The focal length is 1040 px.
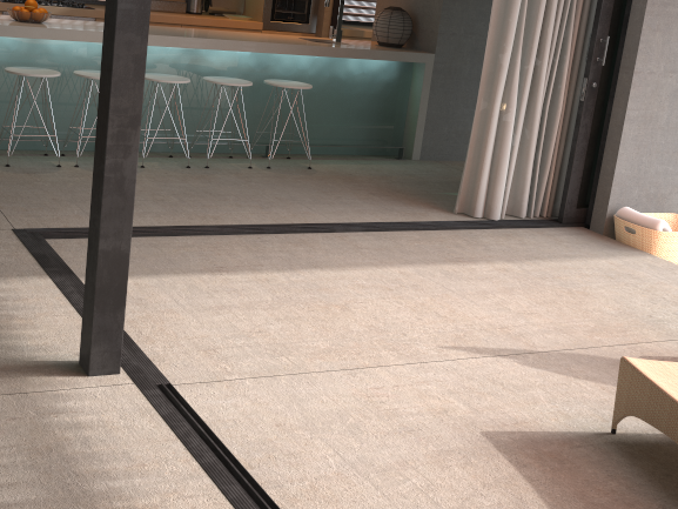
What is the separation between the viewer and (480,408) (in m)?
4.03

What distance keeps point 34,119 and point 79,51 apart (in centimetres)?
59

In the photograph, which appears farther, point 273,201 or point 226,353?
point 273,201

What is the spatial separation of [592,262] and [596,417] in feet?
7.85

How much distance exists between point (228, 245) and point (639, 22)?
308 centimetres

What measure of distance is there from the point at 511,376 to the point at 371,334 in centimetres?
63

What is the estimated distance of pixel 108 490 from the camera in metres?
3.01

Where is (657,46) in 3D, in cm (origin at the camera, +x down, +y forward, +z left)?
(-135, 683, -204)

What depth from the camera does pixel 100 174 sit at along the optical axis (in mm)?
3567

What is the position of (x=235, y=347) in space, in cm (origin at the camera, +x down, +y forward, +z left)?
(38, 427, 43)

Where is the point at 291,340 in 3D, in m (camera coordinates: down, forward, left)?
(0.36, 4.44, 0.20)

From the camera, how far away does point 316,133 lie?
27.7 feet

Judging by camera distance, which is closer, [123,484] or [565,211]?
[123,484]

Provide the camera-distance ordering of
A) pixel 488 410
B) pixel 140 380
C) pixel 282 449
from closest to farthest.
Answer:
pixel 282 449
pixel 140 380
pixel 488 410

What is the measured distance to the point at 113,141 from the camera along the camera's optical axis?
3519 mm

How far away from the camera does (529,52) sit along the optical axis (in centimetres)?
682

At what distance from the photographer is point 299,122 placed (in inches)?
329

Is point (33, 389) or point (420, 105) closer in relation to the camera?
point (33, 389)

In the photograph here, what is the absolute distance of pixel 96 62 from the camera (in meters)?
7.36

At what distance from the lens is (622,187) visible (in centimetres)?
705

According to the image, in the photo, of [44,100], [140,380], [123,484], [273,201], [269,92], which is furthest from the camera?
[269,92]

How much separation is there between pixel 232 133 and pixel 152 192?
1.45 metres

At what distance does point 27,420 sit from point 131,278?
5.38ft
